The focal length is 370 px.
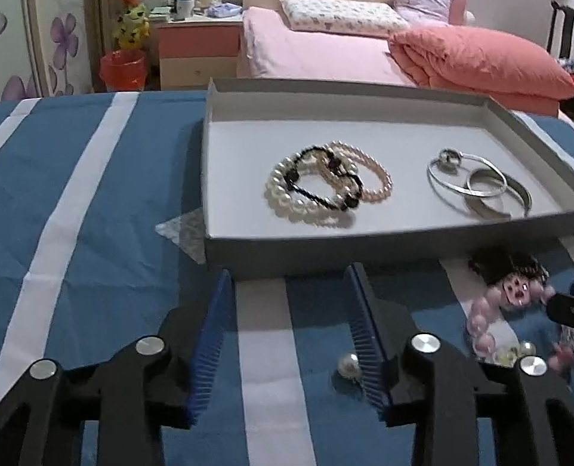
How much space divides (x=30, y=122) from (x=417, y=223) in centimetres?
37.7

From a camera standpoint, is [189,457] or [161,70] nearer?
[189,457]

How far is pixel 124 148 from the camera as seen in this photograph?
0.28 m

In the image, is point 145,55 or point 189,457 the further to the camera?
point 145,55

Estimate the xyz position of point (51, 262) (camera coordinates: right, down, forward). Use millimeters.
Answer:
(-143, 23, 191)

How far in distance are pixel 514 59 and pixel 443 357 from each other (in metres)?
1.43

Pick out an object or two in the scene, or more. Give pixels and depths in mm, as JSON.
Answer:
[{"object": "pink bed", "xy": [348, 51], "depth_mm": 1431}, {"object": "loose pearl earring", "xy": [346, 366], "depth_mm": 163}, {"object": "paw charm", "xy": [517, 288], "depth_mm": 197}, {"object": "nightstand", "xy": [200, 46], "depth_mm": 1684}, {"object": "grey tray", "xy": [383, 254], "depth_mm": 204}]

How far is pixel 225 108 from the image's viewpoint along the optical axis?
1.065ft

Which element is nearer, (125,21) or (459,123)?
(459,123)

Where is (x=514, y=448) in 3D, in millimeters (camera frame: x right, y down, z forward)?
(45, 46, 54)

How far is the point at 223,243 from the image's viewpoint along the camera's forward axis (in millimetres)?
178

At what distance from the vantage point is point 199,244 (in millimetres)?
219

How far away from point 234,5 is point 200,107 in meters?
1.79

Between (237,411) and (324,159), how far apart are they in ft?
0.65

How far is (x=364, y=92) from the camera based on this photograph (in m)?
0.35

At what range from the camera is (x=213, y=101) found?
320mm

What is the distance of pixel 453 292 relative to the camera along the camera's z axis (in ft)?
0.69

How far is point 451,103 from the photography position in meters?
0.37
